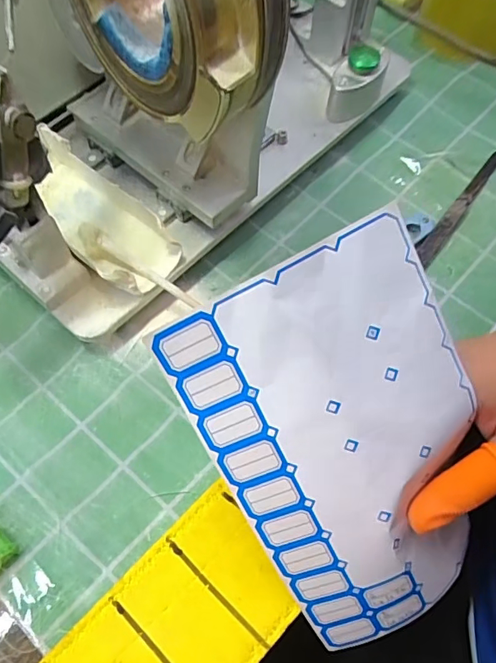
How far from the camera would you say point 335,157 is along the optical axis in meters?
0.40

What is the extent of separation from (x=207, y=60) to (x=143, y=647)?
272mm

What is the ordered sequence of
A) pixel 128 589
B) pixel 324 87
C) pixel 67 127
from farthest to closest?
pixel 324 87, pixel 67 127, pixel 128 589

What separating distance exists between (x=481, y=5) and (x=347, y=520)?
17.27 inches

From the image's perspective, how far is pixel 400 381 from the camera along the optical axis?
0.653ft

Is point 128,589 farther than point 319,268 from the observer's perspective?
Yes

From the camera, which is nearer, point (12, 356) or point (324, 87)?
point (12, 356)

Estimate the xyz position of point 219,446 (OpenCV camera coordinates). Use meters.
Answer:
(-0.013, 0.055, 0.204)

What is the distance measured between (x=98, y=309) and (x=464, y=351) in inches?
8.38

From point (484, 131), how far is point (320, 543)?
0.37 metres

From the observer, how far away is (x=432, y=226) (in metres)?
0.36

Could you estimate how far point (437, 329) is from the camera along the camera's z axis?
0.668 feet

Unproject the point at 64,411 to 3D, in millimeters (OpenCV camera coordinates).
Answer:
(-116, 55, 288)

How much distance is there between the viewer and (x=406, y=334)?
200mm

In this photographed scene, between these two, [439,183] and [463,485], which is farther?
[439,183]

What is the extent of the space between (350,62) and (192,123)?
0.18 m

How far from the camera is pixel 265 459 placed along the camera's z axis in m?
0.20

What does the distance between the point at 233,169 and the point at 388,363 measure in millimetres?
187

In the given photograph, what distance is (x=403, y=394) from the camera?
19.9 centimetres

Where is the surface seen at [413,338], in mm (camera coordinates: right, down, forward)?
(69, 7, 201)

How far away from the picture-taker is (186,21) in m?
0.21

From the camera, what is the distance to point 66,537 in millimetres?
245

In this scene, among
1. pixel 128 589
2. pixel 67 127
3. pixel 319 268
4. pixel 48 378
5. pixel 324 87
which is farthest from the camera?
pixel 324 87
